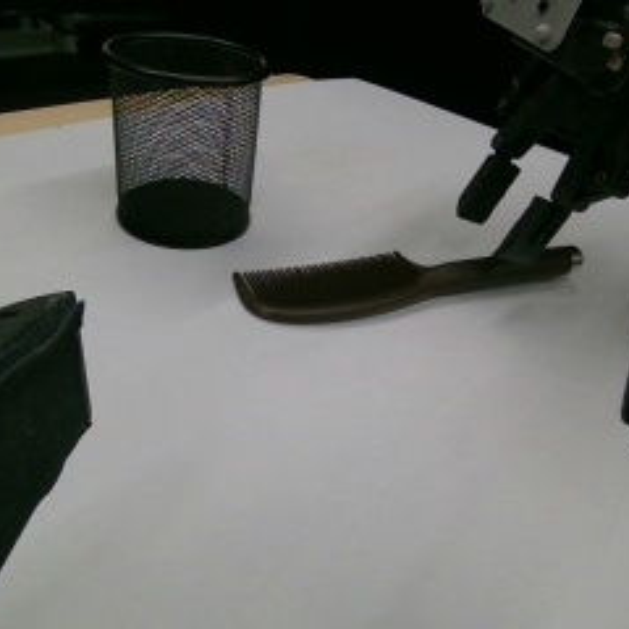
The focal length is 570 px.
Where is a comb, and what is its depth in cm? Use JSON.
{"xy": [349, 289], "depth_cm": 31.3}
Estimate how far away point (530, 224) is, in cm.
30.2
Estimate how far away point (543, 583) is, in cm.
19.7
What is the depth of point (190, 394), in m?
0.243
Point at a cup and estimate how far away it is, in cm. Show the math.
Pixel: (179, 176)
Edge pixels: (116, 140), (255, 140)
Size in the image = 255 − 116 = 139 px
Physical size ≈ 7.5 cm
Distance from the camera = focal length × physical size ÷ size in the image = 570 × 7.5 ÷ 139 = 30.8 cm
